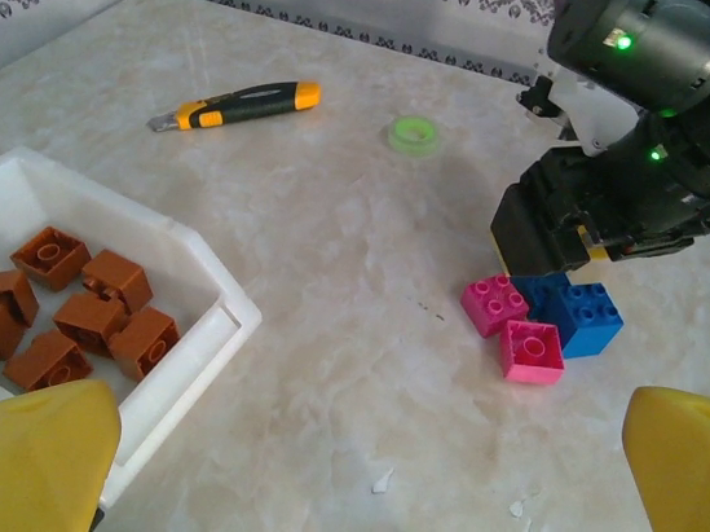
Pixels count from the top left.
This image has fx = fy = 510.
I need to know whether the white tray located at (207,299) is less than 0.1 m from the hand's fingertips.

No.

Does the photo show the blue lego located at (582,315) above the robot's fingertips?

Yes.

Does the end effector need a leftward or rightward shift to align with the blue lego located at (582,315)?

Right.

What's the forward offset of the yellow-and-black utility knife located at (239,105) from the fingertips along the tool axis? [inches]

15.4 in.

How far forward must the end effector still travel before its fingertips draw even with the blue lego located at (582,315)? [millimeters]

181 mm.

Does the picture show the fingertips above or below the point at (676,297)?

Below.

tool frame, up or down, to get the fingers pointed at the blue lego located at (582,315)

Down.

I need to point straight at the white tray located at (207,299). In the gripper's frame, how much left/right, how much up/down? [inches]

3.8 in left and 3.9 in down.

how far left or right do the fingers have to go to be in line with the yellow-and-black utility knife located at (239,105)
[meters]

0.118 m left.

